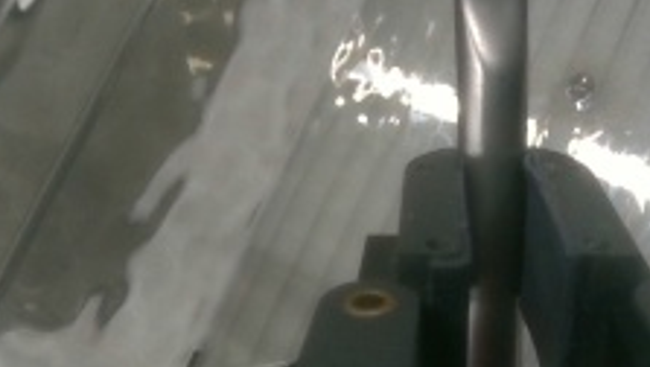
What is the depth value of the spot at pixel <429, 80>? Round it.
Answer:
19 cm
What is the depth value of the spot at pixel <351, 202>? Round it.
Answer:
19 cm
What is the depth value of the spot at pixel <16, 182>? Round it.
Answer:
17 cm
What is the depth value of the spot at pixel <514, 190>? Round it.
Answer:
9 cm
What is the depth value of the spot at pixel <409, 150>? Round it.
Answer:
19 cm
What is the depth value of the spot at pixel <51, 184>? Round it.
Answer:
14 cm
